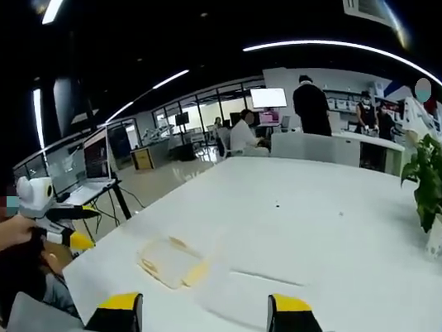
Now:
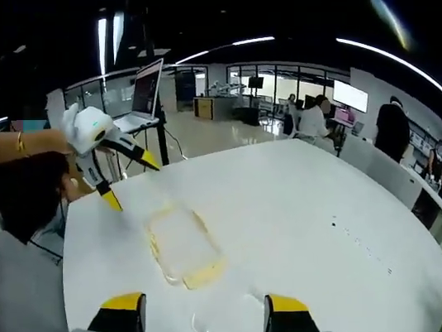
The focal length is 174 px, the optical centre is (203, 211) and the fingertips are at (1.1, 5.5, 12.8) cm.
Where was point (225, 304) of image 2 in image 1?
[218, 284]
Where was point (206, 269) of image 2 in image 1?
[194, 270]
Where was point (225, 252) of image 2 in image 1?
[204, 255]
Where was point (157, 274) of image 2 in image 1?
[160, 287]
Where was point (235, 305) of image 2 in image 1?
[225, 283]
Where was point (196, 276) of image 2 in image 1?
[189, 277]
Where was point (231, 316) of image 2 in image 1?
[226, 290]
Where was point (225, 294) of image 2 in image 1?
[215, 279]
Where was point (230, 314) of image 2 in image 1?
[224, 289]
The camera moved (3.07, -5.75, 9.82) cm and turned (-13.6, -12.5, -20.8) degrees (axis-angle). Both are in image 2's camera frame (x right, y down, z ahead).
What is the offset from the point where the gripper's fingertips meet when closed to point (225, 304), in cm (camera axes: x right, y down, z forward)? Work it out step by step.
In image 1: (218, 284)
Lens distortion: too large to triangulate
Depth ≈ 23.0 cm
Right of the camera ≈ 3.4 cm
Down from the camera ≈ 13.7 cm
From the fingertips = (right, down, depth) - fingertips = (3.4, 13.7, 23.0) - (1.1, 5.5, 12.8) = (2.3, 8.2, 10.2) cm
Would the fingertips close on that exact spot? no
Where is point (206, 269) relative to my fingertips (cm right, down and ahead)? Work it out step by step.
In image 1: (194, 270)
Lens distortion: small
With the camera's turn undone = (194, 270) rotated by (13.6, 12.5, 20.8) degrees = (219, 227)
Shift in y = 227 - 269 = -42 px
Pixels from centre = 227 - 211 = 16 px
Depth = (focal length * move down - pixels from centre * move ahead) / shift = (174 * (-5.75) - 16 * 9.82) / (-42) = (-1000.5 - 157.12) / (-42) = -1157.62 / (-42) = 27.6 cm
Right of the camera ≈ 0.5 cm
Down from the camera ≈ 9.5 cm
From the fingertips = (right, down, depth) - fingertips = (0.5, 9.5, 27.6) - (1.1, 5.5, 12.8) = (-0.6, 4.0, 14.8) cm
Would the fingertips close on that exact spot? no
